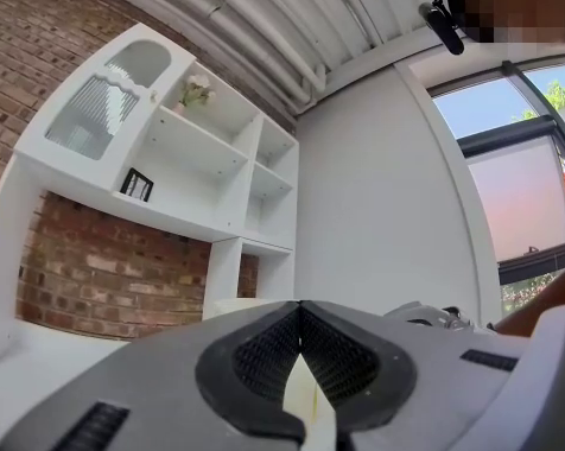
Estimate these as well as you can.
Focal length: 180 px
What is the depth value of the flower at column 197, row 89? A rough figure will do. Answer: 61 centimetres
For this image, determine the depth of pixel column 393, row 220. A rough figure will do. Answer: 87 centimetres
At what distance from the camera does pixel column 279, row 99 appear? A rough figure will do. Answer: 147 centimetres
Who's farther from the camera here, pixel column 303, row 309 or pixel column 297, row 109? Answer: pixel column 297, row 109
